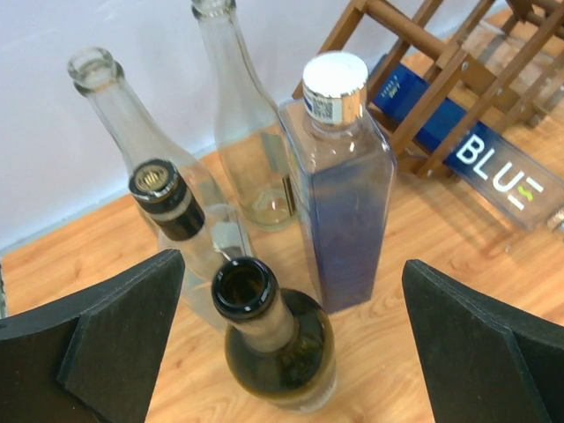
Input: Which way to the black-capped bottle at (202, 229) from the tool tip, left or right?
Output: Left
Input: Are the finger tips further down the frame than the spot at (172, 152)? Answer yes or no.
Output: Yes
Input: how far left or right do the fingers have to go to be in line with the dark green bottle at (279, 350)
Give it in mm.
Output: 7 millimetres left
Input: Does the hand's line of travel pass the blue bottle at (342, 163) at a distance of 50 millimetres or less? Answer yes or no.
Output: Yes
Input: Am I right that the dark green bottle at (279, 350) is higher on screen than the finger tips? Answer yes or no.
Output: No
